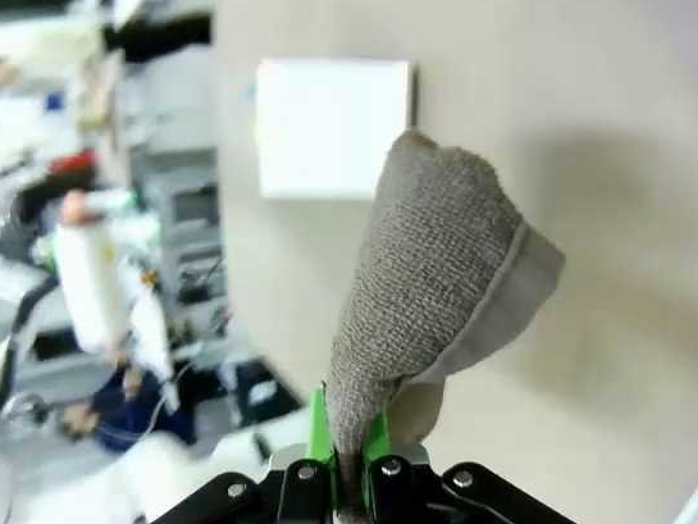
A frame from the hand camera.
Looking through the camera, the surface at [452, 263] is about 116 millimeters away.
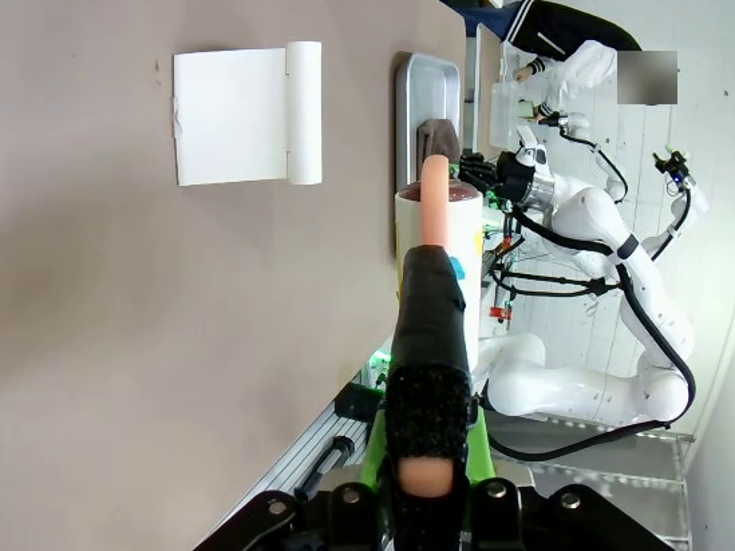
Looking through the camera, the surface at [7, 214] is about 226 millimeters away.
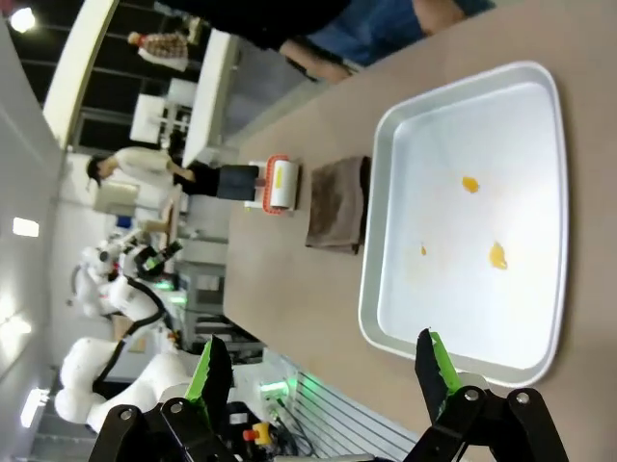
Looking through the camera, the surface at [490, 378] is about 331 millimeters away.
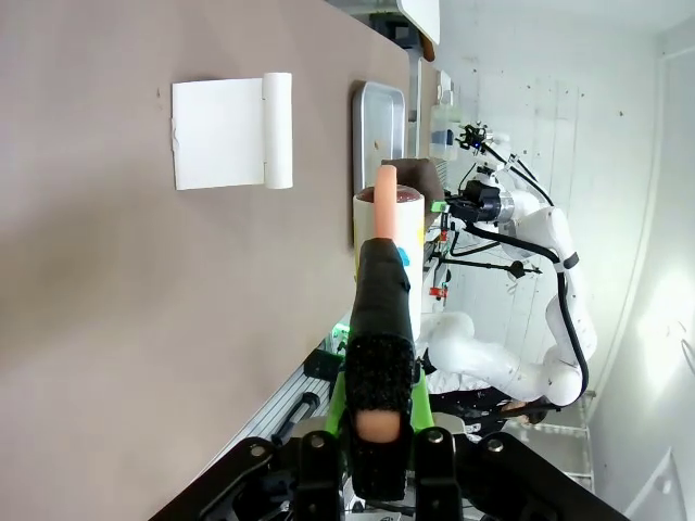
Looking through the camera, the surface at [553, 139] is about 3319 millimeters away.
